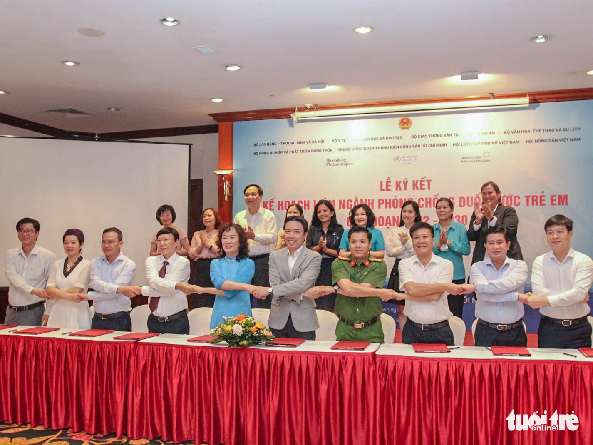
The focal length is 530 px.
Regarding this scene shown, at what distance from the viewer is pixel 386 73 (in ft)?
17.8

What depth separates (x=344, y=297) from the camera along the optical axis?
371 centimetres

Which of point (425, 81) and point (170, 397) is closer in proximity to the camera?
point (170, 397)

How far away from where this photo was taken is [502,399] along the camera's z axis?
2.81 metres

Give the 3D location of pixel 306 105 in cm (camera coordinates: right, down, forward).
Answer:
(13, -149, 673)

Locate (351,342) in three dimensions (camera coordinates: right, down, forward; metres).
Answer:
(0.35, 0.76, 3.34)

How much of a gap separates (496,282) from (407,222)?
178cm

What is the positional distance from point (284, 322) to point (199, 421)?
2.87ft

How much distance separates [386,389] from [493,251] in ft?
4.06

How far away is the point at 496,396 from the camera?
283cm

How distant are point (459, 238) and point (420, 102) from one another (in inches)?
85.6

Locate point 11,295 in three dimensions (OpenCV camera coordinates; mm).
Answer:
(-2671, 686, 4965)

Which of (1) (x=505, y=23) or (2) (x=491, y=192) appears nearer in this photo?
(1) (x=505, y=23)

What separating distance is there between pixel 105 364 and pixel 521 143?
202 inches

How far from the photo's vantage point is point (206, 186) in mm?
8156

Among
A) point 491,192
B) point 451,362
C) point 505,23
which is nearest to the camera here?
point 451,362

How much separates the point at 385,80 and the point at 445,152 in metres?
1.34

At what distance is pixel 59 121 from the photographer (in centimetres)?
775

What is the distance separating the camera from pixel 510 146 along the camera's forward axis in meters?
6.25

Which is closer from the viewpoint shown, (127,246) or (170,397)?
(170,397)

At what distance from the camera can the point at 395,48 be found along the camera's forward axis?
468cm

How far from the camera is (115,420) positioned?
3.41 meters

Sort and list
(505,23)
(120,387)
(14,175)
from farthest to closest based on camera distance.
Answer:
1. (14,175)
2. (505,23)
3. (120,387)
